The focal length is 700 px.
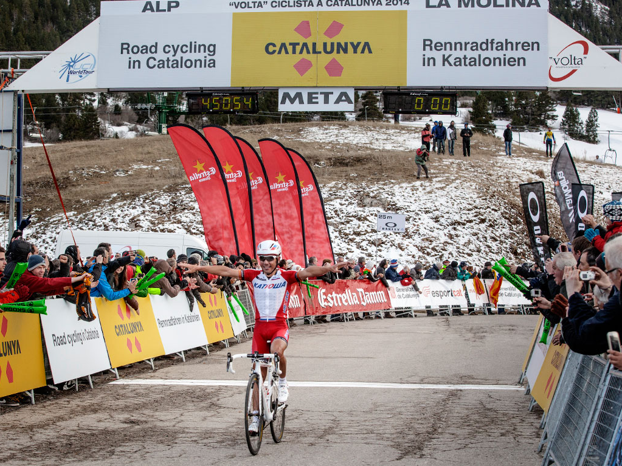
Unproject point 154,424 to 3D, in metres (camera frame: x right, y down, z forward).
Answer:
(-1.72, 2.11, 7.70)

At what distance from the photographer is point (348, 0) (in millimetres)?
19684

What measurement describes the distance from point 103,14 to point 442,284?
16.1 metres

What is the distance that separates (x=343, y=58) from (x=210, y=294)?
7974 mm

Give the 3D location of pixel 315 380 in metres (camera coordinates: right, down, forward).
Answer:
(0.06, 2.27, 10.86)

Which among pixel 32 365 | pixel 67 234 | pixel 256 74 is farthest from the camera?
pixel 67 234

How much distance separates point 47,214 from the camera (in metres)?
45.2

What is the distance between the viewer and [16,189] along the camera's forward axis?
1866 centimetres

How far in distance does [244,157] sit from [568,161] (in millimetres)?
9803

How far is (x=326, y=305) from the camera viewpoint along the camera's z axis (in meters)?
23.5

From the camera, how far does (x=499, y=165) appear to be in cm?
5628

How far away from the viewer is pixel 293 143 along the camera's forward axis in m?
63.5

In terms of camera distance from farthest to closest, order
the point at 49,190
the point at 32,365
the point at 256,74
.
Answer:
the point at 49,190 > the point at 256,74 > the point at 32,365

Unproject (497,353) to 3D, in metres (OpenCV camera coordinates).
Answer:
(3.78, 2.44, 14.37)

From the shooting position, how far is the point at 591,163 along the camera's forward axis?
64687 mm

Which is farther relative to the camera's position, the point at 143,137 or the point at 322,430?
the point at 143,137

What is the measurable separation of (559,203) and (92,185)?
40.6m

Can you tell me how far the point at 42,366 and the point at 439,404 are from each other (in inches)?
204

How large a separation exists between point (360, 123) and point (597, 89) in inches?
2280

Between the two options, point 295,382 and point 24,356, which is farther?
point 295,382

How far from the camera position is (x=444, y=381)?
10.8 m

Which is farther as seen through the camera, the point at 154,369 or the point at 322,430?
the point at 154,369

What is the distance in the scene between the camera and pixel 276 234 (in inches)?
975
